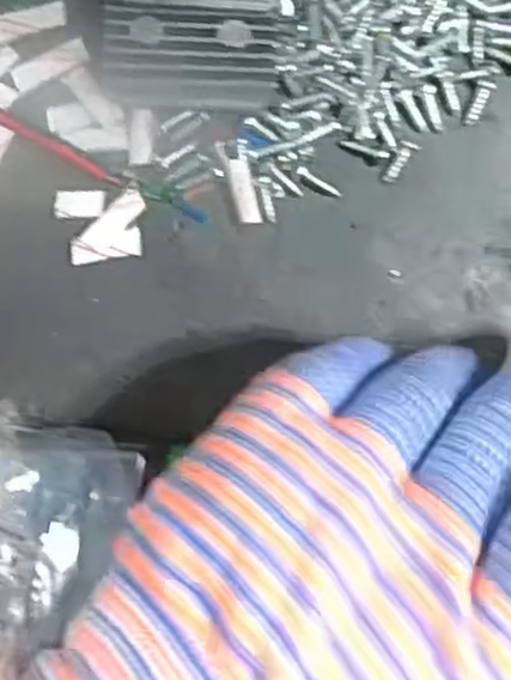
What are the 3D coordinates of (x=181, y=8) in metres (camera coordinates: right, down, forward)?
(-0.020, -0.087, 0.225)

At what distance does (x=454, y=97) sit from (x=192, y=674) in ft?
0.55

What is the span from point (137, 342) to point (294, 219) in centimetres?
5.6

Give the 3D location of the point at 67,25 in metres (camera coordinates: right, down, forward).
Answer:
(-0.052, -0.087, 0.238)

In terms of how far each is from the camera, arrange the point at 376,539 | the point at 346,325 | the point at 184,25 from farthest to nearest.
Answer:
the point at 346,325, the point at 184,25, the point at 376,539

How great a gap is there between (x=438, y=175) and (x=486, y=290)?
36 mm

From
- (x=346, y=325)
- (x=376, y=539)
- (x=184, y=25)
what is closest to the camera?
(x=376, y=539)

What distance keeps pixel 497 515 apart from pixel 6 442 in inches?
4.64

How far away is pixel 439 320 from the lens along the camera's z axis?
25.0 cm

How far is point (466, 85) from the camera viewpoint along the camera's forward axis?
0.24m

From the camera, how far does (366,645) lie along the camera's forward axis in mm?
168

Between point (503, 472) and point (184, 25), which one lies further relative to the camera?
point (184, 25)

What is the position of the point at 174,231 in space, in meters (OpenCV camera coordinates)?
(-0.023, -0.030, 0.244)

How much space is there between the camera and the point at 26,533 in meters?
0.21

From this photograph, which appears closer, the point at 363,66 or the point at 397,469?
the point at 397,469

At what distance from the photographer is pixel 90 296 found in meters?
0.24

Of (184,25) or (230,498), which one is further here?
(184,25)

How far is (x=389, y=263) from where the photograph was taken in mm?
247

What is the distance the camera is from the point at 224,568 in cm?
17.2

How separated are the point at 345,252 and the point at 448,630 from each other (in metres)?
0.11

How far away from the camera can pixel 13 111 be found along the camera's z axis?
23.6 centimetres

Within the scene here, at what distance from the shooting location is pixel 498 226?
253 millimetres

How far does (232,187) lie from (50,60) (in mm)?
61
